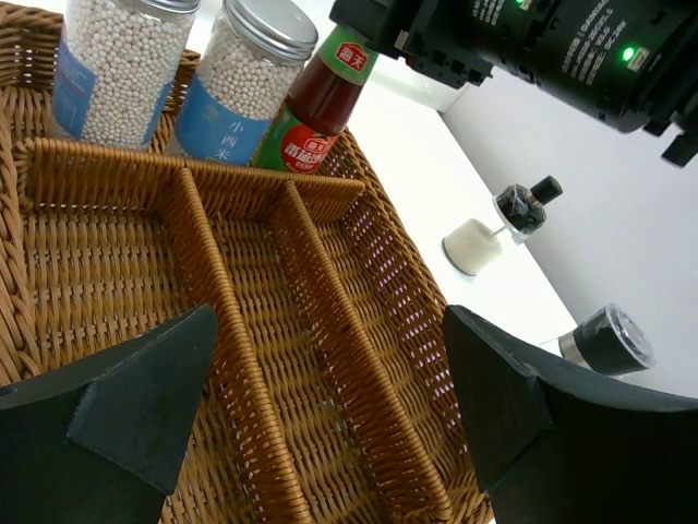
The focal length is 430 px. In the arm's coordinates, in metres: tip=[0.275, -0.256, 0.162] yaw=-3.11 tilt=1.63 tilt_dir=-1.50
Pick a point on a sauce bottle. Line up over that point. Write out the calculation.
Sauce bottle: at (317, 121)
Spot straight below the gripper: (192, 441)
Offset right in the image ~ 0.010 m
Offset up in the image ~ 0.206 m
Image right, in the arm's axes = (cos(yaw), sin(yaw)) = (cos(-3.11), sin(-3.11)) = (-1.000, -0.032)
Image up, in the arm's axes = (-sin(yaw), cos(yaw)) = (0.032, -1.000)
Move = offset right * image right + offset up * image up = 0.010 * (-1.000, -0.032) + 0.206 * (0.032, -1.000) = (-0.003, -0.206) m
New position = tip + move = (0.275, -0.256) + (-0.003, -0.206) = (0.272, -0.462) m
Distance to move = sqrt((-0.003)**2 + (-0.206)**2) = 0.206 m
Lined up before moving (within 0.02 m)? 0.206 >= 0.02, so no
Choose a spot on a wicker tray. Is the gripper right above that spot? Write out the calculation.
Wicker tray: at (328, 361)
Spot straight below the gripper: (192, 441)
Offset right in the image ~ 0.080 m
Offset up in the image ~ 0.071 m
Image right, in the arm's axes = (cos(yaw), sin(yaw)) = (cos(-3.11), sin(-3.11)) = (-1.000, -0.032)
Image up, in the arm's axes = (-sin(yaw), cos(yaw)) = (0.032, -1.000)
Move = offset right * image right + offset up * image up = 0.080 * (-1.000, -0.032) + 0.071 * (0.032, -1.000) = (-0.078, -0.074) m
New position = tip + move = (0.275, -0.256) + (-0.078, -0.074) = (0.197, -0.330) m
Distance to move = sqrt((-0.078)**2 + (-0.074)**2) = 0.108 m
Lined up (within 0.02 m)? 0.108 >= 0.02, so no
